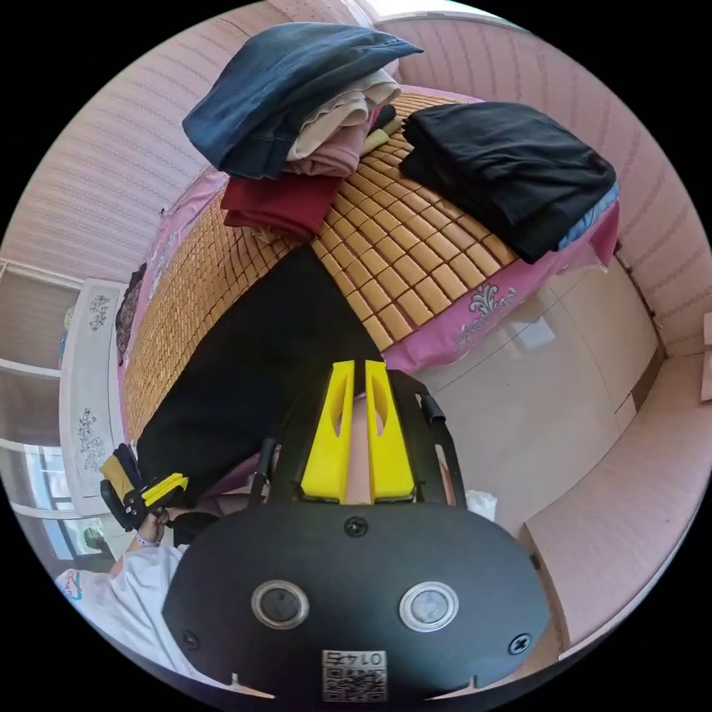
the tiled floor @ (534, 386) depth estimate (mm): 593
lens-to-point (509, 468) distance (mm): 586
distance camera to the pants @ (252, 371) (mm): 317
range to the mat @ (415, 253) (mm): 228
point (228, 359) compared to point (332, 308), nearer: point (332, 308)
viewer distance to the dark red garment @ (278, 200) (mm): 245
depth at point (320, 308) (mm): 279
